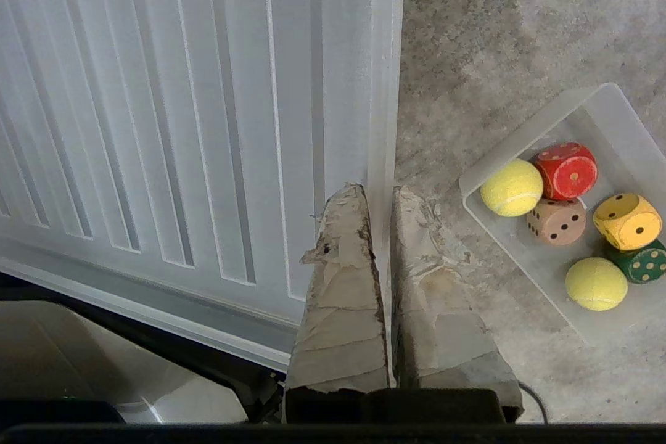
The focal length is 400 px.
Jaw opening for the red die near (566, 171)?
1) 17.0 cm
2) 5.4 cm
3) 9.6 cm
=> 2
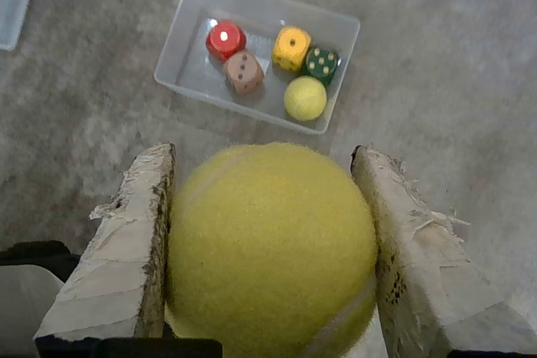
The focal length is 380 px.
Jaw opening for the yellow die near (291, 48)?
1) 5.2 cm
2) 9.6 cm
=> 1
